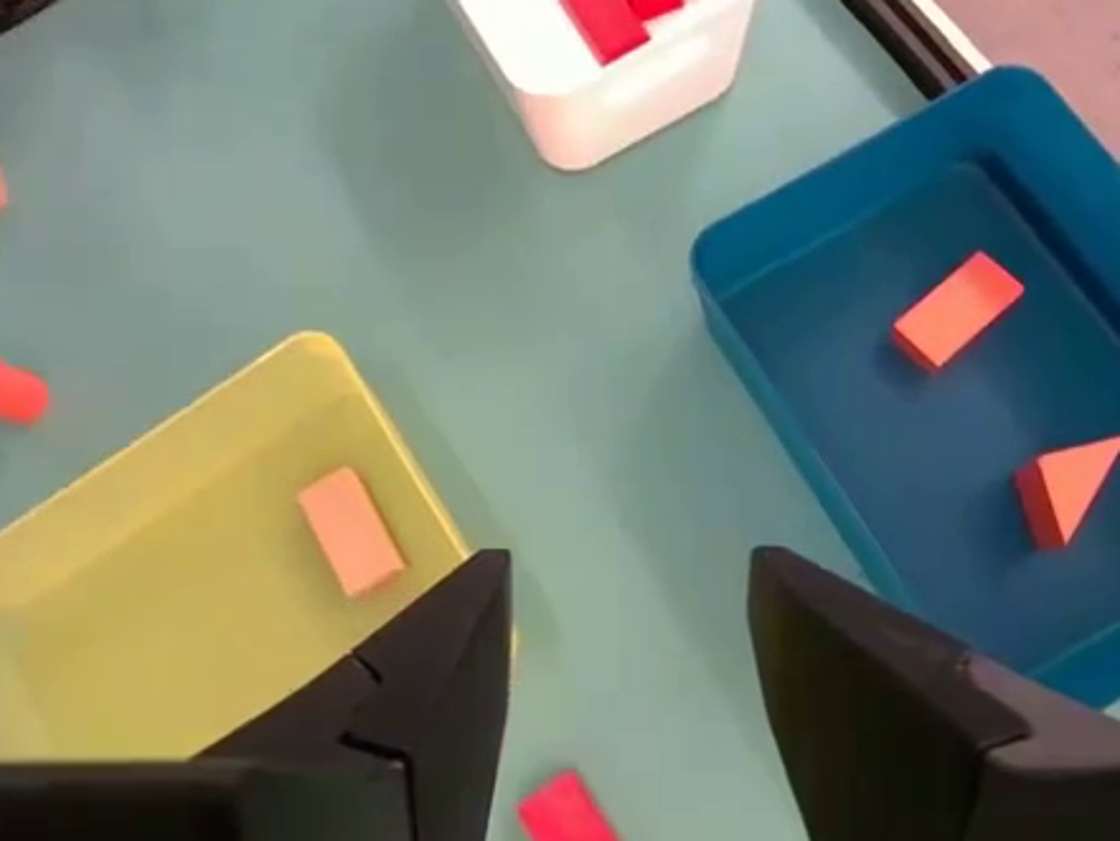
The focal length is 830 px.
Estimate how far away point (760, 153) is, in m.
0.46
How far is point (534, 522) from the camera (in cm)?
42.9
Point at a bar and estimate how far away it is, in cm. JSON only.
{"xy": [958, 308], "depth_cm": 41.0}
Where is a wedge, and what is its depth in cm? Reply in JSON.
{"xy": [1067, 489], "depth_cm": 36.9}
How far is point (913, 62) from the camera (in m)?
0.45
